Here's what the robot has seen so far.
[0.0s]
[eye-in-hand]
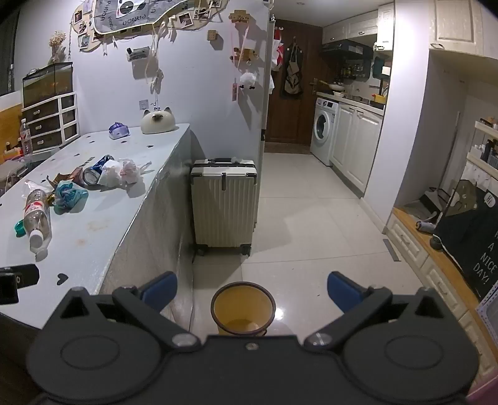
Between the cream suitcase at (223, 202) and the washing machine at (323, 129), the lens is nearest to the cream suitcase.
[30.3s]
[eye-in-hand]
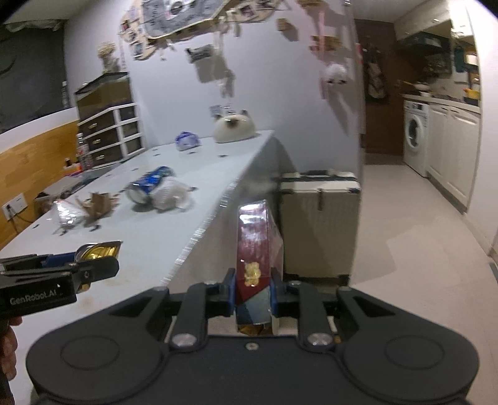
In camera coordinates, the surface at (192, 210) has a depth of 0.4 metres.
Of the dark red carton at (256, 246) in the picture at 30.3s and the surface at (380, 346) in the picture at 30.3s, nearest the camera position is the surface at (380, 346) in the picture at 30.3s.
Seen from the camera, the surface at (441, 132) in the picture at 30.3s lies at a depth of 1.6 metres.
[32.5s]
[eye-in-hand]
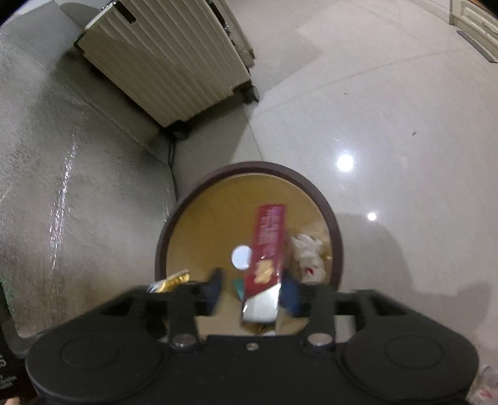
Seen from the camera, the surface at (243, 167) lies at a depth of 0.3 metres.
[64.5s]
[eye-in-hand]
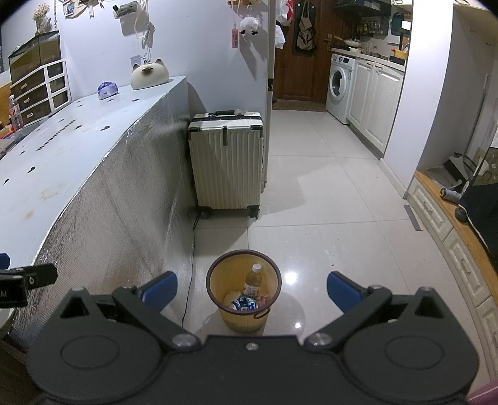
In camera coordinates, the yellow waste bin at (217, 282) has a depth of 0.8 metres.
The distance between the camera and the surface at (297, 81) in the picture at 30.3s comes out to 0.9 metres.
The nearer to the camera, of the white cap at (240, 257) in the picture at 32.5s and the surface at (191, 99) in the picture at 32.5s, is the white cap at (240, 257) in the picture at 32.5s.
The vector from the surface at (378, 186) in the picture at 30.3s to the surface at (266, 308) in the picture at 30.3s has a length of 2.4 metres.
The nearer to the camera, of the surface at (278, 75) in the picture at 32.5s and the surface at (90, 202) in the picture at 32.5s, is the surface at (90, 202) in the picture at 32.5s.
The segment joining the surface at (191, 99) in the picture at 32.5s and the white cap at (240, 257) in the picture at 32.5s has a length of 0.6 metres.
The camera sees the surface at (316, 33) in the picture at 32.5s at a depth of 0.7 metres.
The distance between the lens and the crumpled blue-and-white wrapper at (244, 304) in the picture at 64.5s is 0.8 metres.
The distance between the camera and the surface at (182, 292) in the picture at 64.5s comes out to 0.9 metres.
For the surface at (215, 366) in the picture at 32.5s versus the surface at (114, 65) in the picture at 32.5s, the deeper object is the surface at (114, 65) in the picture at 32.5s.
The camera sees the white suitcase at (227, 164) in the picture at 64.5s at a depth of 1.1 metres.
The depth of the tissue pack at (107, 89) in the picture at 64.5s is 0.8 metres.
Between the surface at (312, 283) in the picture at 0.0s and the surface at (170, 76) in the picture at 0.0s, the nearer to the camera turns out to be the surface at (170, 76) in the picture at 0.0s.
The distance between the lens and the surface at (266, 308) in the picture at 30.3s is 0.1 metres.
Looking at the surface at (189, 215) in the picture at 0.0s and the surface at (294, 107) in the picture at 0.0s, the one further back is the surface at (294, 107) in the picture at 0.0s.
